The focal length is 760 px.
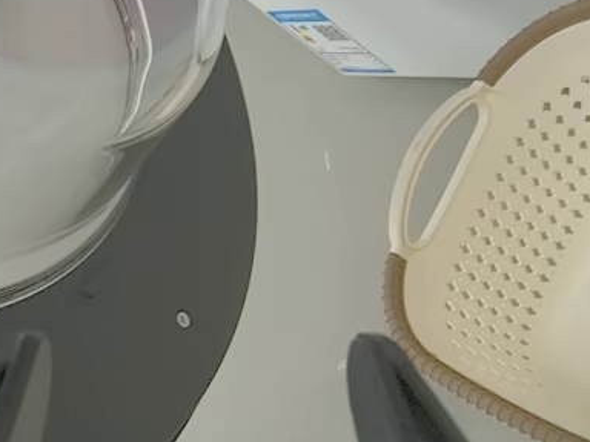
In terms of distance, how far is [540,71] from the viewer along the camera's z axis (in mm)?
502

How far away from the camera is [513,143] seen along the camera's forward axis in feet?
1.71

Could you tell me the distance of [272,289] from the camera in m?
0.76

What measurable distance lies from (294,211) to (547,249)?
29.3 cm

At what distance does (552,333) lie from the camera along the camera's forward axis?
21.84 inches

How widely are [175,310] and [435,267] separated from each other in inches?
7.65

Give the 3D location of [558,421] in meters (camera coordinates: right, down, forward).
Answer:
(0.137, 0.107, 0.412)

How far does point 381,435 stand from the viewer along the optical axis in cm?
9.1

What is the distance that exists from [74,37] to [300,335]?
48.7 centimetres

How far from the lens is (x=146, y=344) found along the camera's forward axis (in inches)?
13.65

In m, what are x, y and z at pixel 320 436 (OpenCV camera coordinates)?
(0.022, 0.188, 0.647)

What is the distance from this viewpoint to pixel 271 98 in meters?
0.90

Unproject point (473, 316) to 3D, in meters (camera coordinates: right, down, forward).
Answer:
(0.116, 0.065, 0.518)

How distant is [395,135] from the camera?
0.74 meters

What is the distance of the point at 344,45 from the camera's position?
69.7cm
